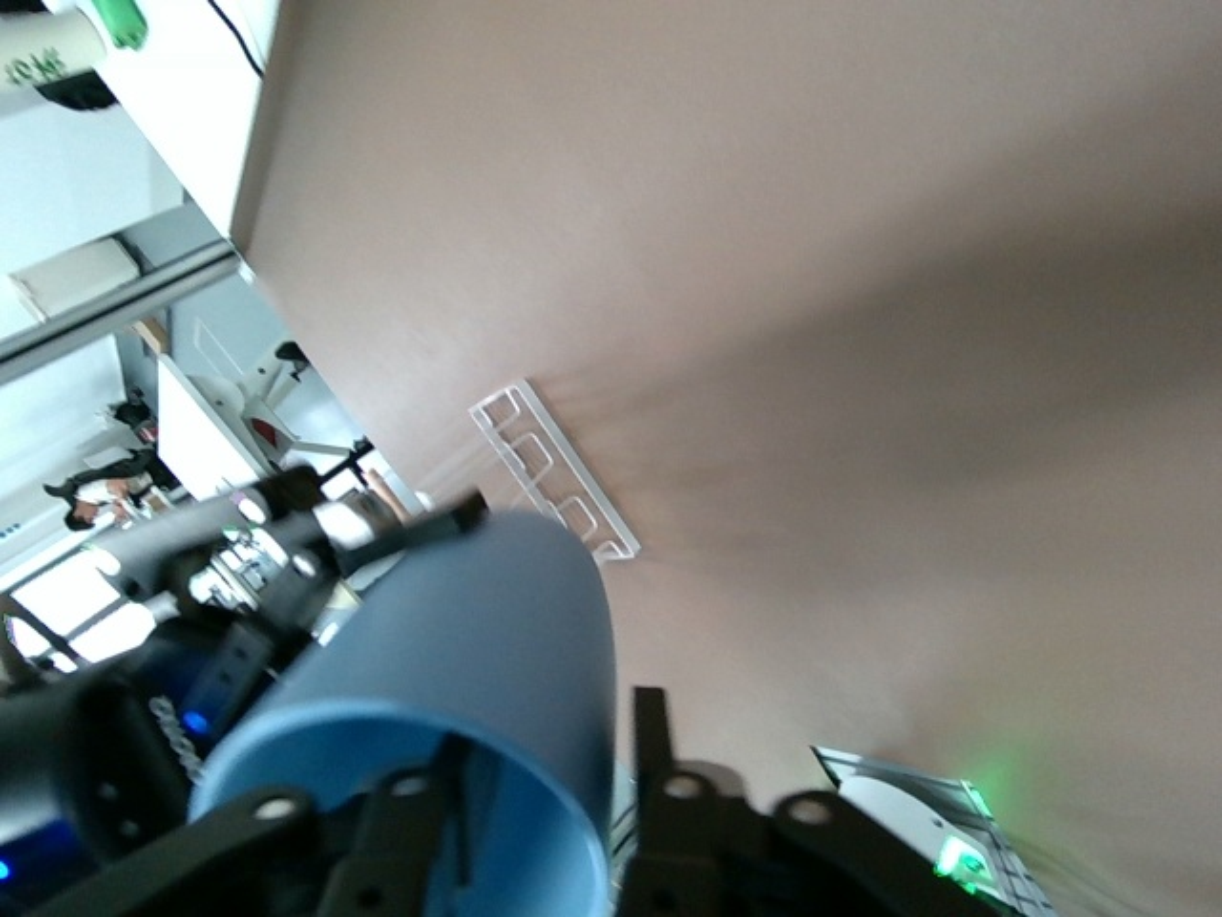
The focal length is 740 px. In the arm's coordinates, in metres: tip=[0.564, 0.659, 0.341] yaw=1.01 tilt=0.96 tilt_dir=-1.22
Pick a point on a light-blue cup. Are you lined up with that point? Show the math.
Light-blue cup: at (478, 640)
Going straight down, the gripper lands at: (616, 677)
Offset right in the image ≈ -0.017 m
Offset up in the image ≈ 0.028 m
Image right, in the arm's axes = (cos(yaw), sin(yaw)) = (cos(1.01), sin(1.01)) = (0.532, 0.847)
Image up, in the arm's axes = (-sin(yaw), cos(yaw)) = (-0.847, 0.532)
Move = offset right * image right + offset up * image up = -0.017 * (0.532, 0.847) + 0.028 * (-0.847, 0.532) = (-0.033, 0.000) m
Goal = tip + move = (0.564, 0.659) + (-0.033, 0.000) = (0.531, 0.659) m
Distance to move = sqrt((-0.033)^2 + 0.000^2) = 0.033 m
Lined up (within 0.02 m)? 0.033 >= 0.02, so no
